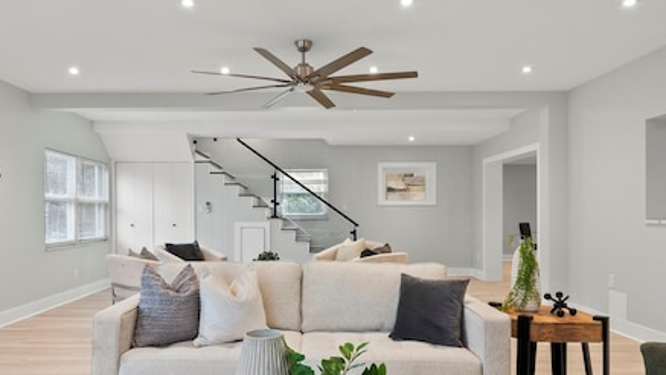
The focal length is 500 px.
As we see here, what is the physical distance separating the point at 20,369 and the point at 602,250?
5.59 m

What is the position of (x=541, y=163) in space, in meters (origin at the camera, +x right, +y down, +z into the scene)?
(2.53, -0.28, 6.27)

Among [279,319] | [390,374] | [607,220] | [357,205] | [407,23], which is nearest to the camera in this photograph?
[390,374]

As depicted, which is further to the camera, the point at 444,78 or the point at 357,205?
the point at 357,205

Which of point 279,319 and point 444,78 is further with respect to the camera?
point 444,78

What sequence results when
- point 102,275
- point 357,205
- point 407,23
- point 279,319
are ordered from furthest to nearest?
point 357,205 → point 102,275 → point 407,23 → point 279,319

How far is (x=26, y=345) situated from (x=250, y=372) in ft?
12.6

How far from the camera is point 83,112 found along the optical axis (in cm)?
674

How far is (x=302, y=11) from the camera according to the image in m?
3.65

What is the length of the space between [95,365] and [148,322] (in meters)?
0.34

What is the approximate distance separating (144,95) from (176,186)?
2.75 metres

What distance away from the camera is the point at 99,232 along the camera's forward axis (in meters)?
7.92

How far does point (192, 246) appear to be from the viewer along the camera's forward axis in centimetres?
549

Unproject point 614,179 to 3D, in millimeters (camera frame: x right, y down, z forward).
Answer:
(2850, -76, 5276)

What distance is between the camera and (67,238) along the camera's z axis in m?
6.88

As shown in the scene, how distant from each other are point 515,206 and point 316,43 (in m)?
9.15

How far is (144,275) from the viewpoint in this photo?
282 centimetres

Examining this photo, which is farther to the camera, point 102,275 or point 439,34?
point 102,275

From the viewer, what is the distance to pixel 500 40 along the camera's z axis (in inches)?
170

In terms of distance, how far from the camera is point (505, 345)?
2640 millimetres

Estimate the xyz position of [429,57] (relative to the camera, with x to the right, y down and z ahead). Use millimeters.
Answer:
(874, -1195, 4732)

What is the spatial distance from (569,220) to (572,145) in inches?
34.5

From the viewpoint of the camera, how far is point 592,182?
18.6 ft
